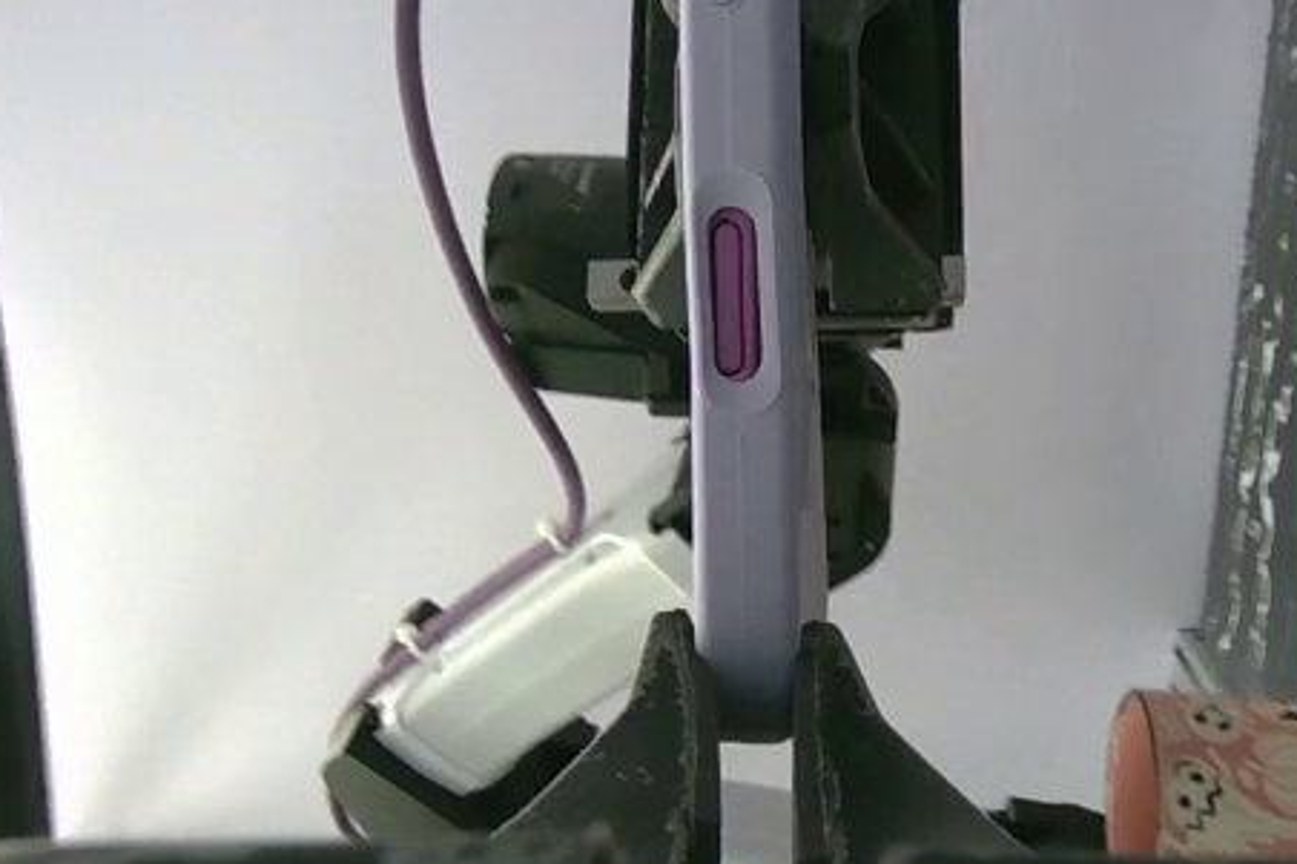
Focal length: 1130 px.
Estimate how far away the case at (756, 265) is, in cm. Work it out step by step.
True size ≈ 1.4 cm
Edge pixels: (687, 268), (810, 264)
Apparent size = sqrt((810 - 687)^2 + (268 - 264)^2) = 123 px
Distance from the camera = focal length * true size / apparent size = 1130 * 1.4 / 123 = 12.9 cm
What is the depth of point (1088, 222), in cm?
73.7
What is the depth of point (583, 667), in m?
0.408
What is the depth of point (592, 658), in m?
0.404
